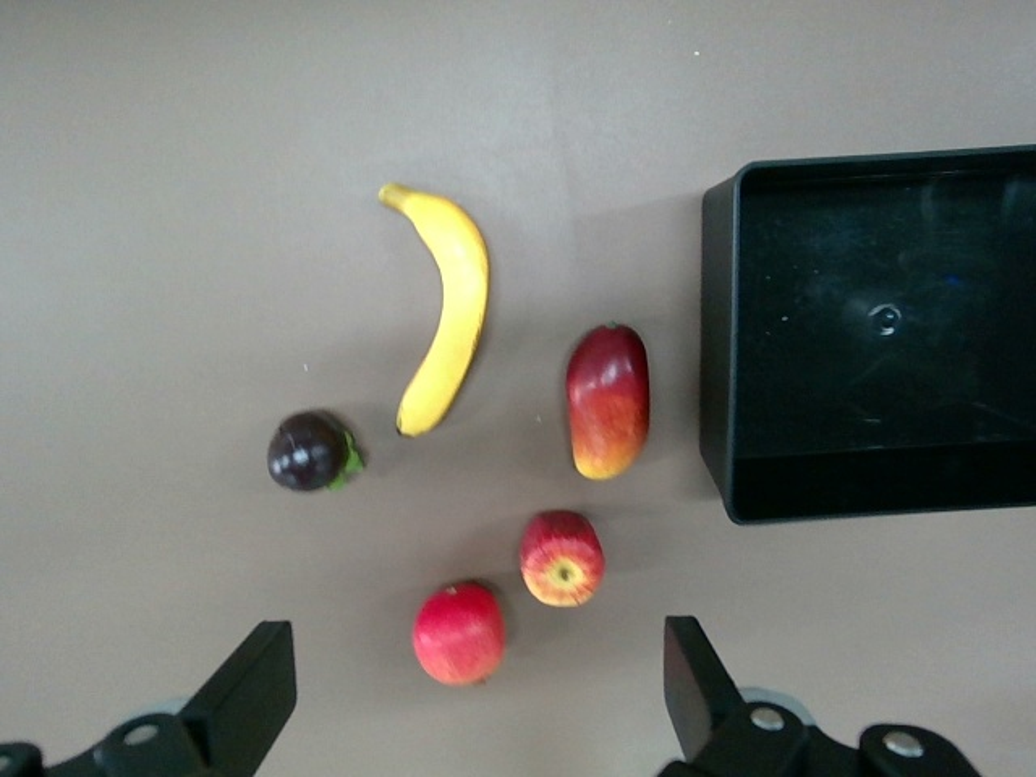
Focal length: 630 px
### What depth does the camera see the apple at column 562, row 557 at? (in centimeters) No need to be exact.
approx. 48 centimeters

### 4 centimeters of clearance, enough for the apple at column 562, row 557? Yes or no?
no

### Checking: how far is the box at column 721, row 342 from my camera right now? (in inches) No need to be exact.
approx. 17 inches

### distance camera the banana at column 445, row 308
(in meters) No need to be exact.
approx. 0.47 meters

